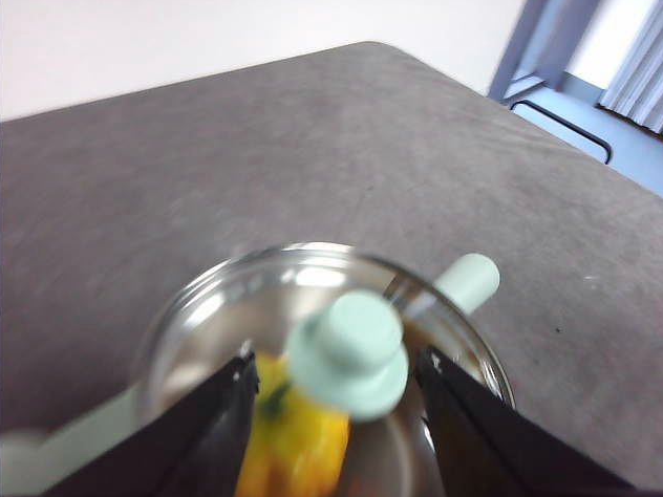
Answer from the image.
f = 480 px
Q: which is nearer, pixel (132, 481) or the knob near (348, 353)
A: pixel (132, 481)
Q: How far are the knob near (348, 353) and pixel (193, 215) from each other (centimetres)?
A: 32.8
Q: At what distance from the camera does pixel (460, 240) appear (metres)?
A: 0.516
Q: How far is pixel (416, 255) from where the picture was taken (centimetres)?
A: 48.5
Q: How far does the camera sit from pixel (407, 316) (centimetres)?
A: 24.5
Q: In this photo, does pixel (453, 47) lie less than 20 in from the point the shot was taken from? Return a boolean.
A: False
